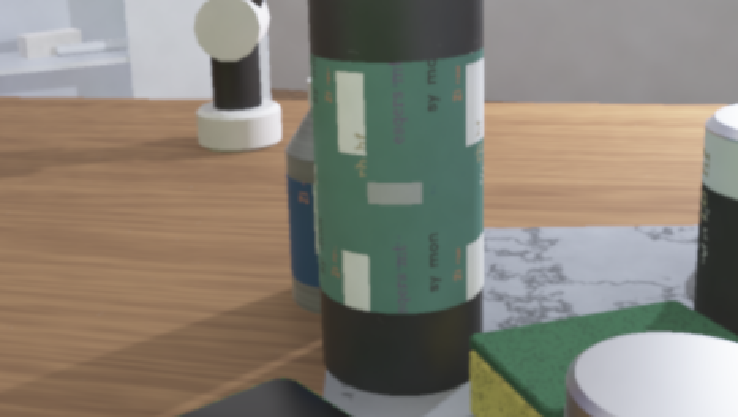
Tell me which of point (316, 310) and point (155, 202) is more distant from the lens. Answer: That's point (155, 202).
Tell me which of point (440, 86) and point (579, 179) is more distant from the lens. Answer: That's point (579, 179).
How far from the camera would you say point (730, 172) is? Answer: Somewhere near 43.7 centimetres.
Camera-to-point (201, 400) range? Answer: I'd estimate 43.8 centimetres.
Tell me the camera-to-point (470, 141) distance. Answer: That's 41.6 centimetres.
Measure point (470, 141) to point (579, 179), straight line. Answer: Around 34.2 centimetres, point to point.
